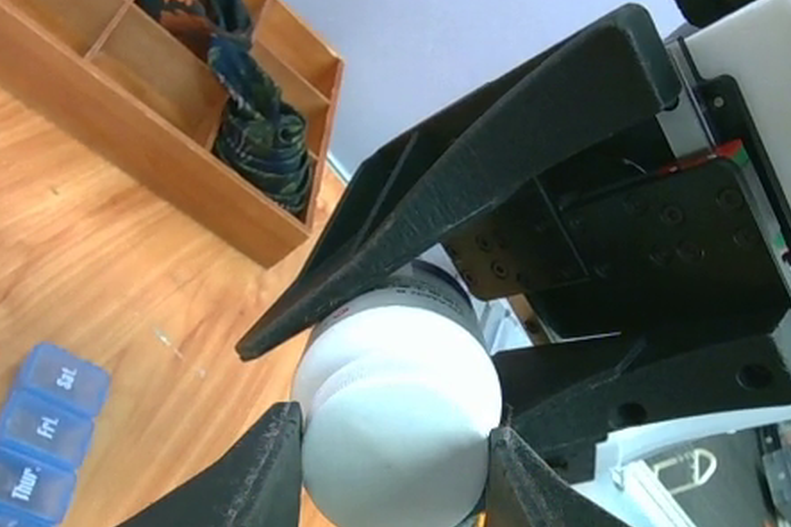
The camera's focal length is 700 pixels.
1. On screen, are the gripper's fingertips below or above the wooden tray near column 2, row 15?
below
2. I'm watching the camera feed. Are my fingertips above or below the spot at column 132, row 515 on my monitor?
above
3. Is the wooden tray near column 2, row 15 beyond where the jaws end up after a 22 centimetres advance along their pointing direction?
yes
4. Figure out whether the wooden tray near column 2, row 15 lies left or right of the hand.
left
